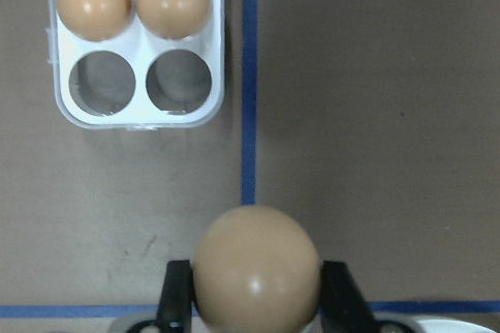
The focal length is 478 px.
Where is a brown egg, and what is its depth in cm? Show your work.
Pixel: (256, 276)
Opposite edges: (195, 287), (320, 271)
Apparent size = √((320 − 195)² + (287 − 271)²) = 126 px
Actual size ≈ 3.8 cm
Distance = focal length × actual size ÷ apparent size = 478 × 3.8 ÷ 126 = 14.4 cm
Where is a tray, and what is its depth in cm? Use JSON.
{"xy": [138, 112], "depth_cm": 29.3}
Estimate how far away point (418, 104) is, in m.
0.32
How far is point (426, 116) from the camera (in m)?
0.33
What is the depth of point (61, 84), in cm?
29.2
